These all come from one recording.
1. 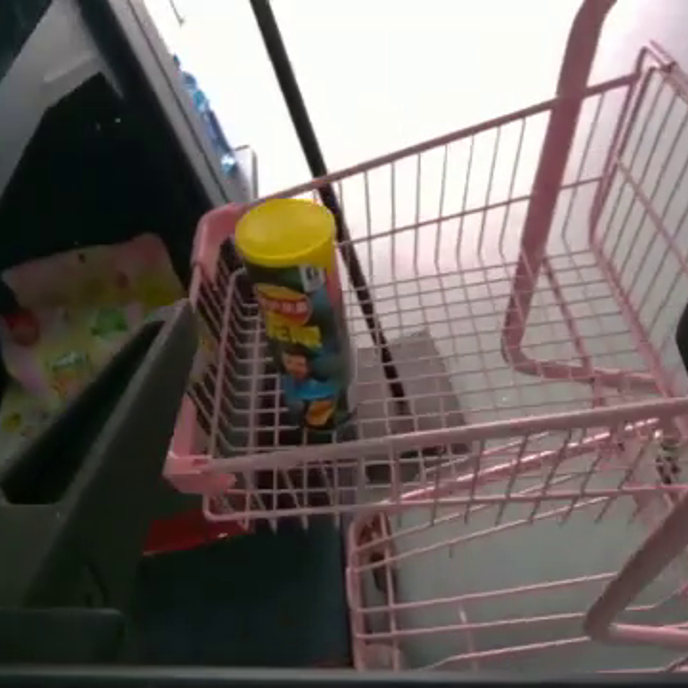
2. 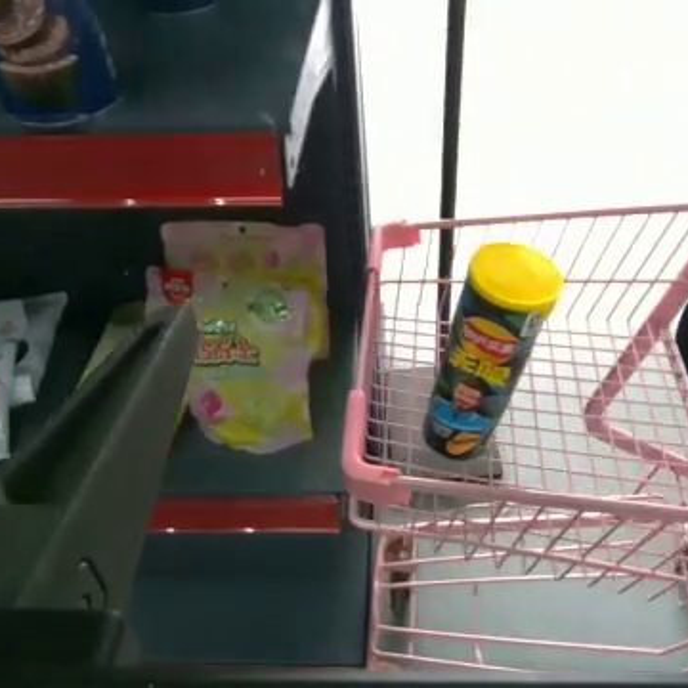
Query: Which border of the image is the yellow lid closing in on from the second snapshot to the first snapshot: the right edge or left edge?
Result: left edge
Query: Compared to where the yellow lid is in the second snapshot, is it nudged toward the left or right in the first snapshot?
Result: left
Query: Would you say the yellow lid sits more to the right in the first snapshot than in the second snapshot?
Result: no
